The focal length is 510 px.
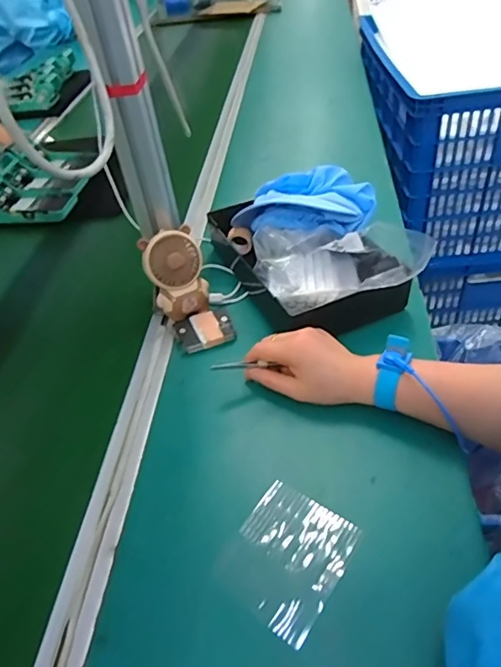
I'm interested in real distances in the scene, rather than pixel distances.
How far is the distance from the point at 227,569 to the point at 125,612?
84mm

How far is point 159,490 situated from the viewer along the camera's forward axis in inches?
18.69

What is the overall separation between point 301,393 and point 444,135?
0.741 metres

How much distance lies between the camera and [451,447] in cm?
47.0

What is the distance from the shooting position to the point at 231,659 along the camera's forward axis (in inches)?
14.39

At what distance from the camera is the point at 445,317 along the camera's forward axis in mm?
1298

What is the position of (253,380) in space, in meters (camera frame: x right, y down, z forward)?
(0.003, 0.050, 0.543)

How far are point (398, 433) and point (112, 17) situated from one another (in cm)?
47.6

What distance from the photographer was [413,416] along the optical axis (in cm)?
47.7

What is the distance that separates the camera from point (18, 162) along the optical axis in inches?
36.97

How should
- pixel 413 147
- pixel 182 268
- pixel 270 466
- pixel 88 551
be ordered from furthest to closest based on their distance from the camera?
pixel 413 147
pixel 182 268
pixel 270 466
pixel 88 551

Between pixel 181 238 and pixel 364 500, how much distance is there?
0.346m

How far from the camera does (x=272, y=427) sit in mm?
516

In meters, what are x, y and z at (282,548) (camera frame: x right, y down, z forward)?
(0.026, 0.180, 0.427)

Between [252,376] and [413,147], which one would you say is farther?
[413,147]

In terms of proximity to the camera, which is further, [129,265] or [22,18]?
[22,18]

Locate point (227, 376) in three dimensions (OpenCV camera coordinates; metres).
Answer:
(-0.025, 0.048, 0.563)

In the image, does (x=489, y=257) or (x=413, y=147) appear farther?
(x=489, y=257)

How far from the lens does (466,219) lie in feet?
3.713

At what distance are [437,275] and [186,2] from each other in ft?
4.783

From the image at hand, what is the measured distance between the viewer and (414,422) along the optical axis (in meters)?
0.487

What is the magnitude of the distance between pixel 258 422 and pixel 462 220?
83.8cm

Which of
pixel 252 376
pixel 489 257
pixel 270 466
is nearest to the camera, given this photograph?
pixel 270 466
